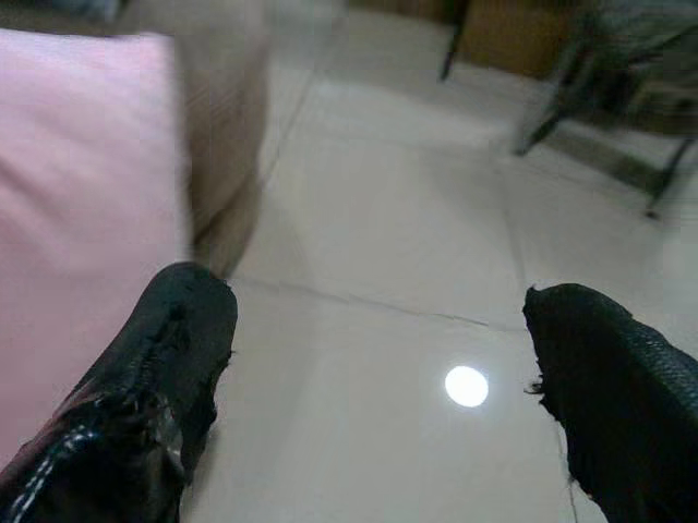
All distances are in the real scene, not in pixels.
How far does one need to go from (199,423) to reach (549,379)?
7.0 cm

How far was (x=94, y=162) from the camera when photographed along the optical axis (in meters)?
0.313

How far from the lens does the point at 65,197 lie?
0.977 feet

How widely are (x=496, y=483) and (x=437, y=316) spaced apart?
27.8 cm

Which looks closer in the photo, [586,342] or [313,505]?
[586,342]

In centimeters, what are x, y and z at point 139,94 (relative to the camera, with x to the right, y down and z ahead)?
(-16.2, -12.6, 34.1)

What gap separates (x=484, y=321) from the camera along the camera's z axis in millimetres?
789

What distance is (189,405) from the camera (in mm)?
73

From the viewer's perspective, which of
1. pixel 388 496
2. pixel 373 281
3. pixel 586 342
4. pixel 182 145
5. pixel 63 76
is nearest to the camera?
pixel 586 342

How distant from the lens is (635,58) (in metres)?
0.926

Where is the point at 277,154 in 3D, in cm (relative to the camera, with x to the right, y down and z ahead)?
(-16.7, -24.1, 103.8)

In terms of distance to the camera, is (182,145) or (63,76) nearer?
(63,76)

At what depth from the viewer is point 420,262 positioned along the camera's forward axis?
862 millimetres

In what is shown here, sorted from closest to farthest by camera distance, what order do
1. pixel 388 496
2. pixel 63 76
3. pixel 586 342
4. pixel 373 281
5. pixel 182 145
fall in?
pixel 586 342 → pixel 63 76 → pixel 182 145 → pixel 388 496 → pixel 373 281

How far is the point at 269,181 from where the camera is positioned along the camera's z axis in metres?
0.959

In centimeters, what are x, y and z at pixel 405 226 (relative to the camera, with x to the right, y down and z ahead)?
(11.6, -6.5, 92.2)

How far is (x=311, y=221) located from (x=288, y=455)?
458 millimetres

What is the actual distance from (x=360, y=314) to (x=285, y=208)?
285mm

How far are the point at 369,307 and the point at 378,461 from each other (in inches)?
10.31

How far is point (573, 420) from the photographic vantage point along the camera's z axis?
0.276 ft

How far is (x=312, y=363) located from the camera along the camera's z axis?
675 mm

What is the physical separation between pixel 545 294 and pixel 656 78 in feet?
3.623

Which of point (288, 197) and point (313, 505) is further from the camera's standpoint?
point (288, 197)
